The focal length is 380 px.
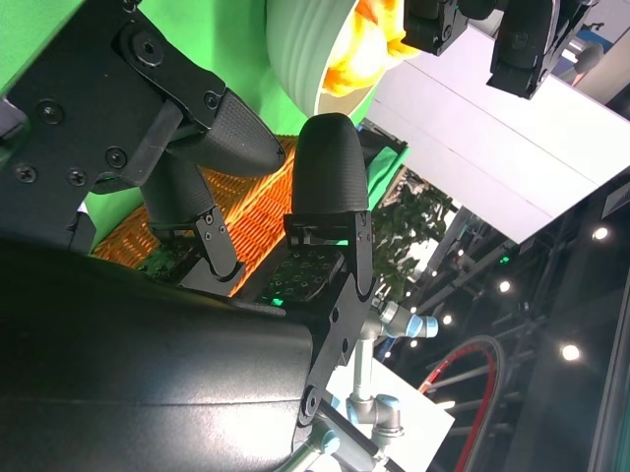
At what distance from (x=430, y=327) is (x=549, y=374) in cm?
307.0

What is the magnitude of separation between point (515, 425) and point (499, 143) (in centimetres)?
288.3

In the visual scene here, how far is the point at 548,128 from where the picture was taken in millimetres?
2058

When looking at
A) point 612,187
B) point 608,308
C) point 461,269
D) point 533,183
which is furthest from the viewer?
point 461,269

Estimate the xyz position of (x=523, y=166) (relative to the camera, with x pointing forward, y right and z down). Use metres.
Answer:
(2.265, 1.208, -0.410)

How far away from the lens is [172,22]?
0.854ft

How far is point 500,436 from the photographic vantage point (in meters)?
3.930

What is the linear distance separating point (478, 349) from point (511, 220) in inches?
109.39

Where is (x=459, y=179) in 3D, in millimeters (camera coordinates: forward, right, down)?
(2539, 921, -372)

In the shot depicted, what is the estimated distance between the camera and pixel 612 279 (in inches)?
137.37

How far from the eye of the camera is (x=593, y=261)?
3.887 metres

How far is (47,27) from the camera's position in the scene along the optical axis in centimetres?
19.6

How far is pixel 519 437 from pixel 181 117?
4.262 meters

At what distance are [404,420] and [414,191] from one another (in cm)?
204.6

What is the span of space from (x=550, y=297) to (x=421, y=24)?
15.560 ft

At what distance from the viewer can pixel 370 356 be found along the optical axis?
1.632m

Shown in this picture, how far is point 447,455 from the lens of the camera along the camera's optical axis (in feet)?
14.349

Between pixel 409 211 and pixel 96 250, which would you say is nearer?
pixel 96 250

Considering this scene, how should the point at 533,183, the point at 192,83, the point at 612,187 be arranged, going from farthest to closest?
the point at 612,187 > the point at 533,183 > the point at 192,83

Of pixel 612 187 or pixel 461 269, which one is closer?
pixel 612 187

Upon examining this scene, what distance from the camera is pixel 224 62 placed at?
0.338m

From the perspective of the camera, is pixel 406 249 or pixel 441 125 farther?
pixel 406 249

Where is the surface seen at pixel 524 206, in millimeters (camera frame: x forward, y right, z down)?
(2431, 1302, -187)
